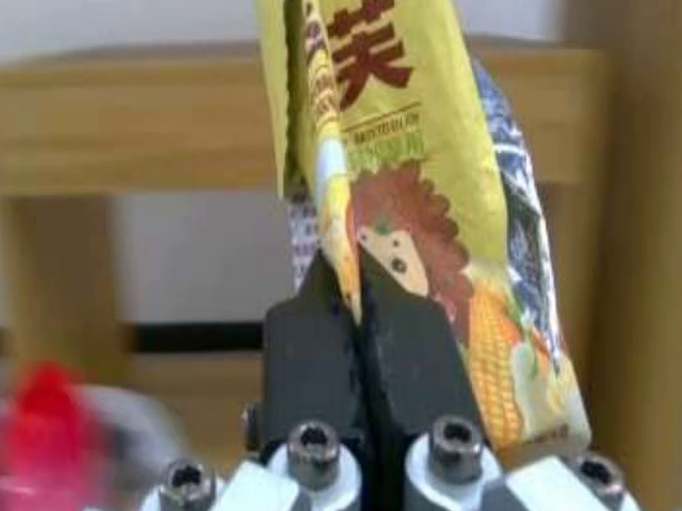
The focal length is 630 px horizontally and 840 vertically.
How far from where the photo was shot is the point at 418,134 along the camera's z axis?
0.159m

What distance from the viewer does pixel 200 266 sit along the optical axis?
1193 millimetres

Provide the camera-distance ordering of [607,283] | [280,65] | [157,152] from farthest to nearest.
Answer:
[607,283] → [157,152] → [280,65]

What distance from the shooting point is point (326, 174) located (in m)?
0.137

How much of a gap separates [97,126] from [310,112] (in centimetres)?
48.3

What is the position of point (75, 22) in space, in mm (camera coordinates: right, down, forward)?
(-475, -313, 1101)

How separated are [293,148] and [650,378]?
0.613m

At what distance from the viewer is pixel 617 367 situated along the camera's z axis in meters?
0.715

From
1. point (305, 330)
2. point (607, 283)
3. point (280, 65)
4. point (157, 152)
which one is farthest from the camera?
point (607, 283)

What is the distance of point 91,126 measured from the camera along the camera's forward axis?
0.570 meters

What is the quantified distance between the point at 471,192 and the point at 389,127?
0.92 inches

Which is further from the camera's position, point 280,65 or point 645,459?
point 645,459

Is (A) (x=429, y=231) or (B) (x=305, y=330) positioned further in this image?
(A) (x=429, y=231)

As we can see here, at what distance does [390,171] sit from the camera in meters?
0.158

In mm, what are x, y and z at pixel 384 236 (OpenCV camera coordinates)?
(10, -3, 154)

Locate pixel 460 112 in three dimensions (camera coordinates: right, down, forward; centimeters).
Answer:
(2.9, -2.6, 15.8)

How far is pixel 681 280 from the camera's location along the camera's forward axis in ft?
2.117

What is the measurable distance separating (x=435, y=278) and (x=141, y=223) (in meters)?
1.092

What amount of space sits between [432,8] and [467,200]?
0.125 feet

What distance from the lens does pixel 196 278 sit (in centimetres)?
119.7

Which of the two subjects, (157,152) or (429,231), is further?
(157,152)

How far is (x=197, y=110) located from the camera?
57.9 cm
